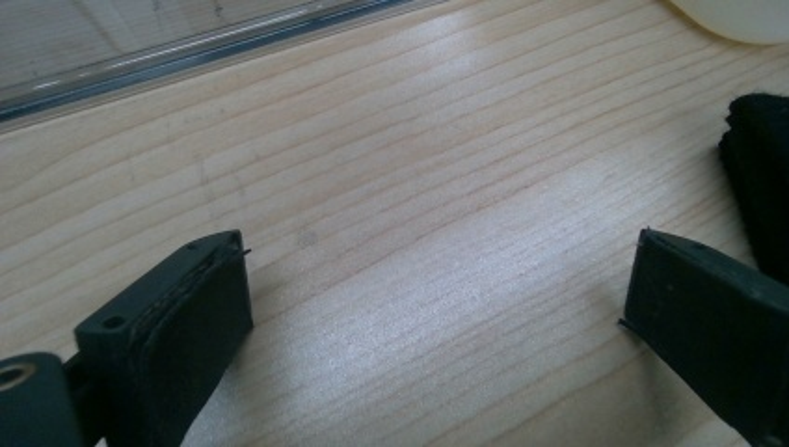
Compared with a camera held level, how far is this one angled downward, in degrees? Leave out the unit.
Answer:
64
